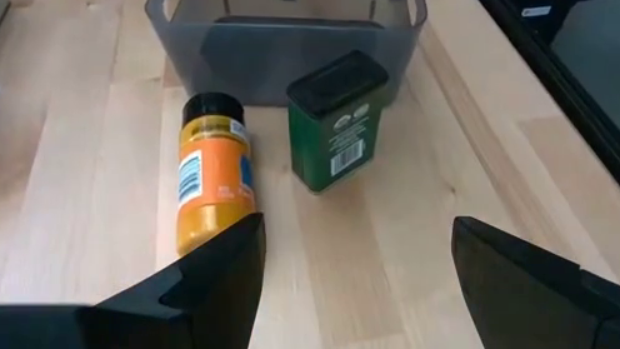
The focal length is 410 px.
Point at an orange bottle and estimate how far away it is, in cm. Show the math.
Location: (211, 179)
Opposite edges: (178, 174), (253, 174)
Apparent size = 253 - 178 = 75 px
Real size ≈ 4.6 cm
Distance = focal length * real size / apparent size = 410 * 4.6 / 75 = 25.1 cm
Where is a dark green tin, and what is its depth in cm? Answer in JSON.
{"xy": [334, 116], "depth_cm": 24.3}
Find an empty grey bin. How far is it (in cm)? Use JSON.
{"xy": [285, 34], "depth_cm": 27.9}
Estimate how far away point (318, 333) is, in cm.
23.4
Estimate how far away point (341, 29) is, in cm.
27.4
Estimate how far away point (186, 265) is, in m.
0.07
